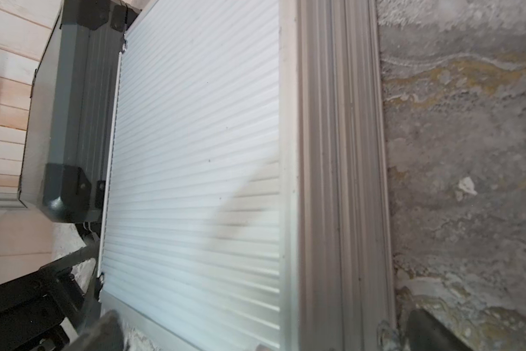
What is the remaining forward travel for the fingers to reach the dark case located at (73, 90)?
20.0cm in the pointing direction.
How far left/right must the TCP travel to sit in line with the dark case?
Best guess: 18.0cm left.
To point my fingers straight at the dark case, up or down in my image?
The answer is up.
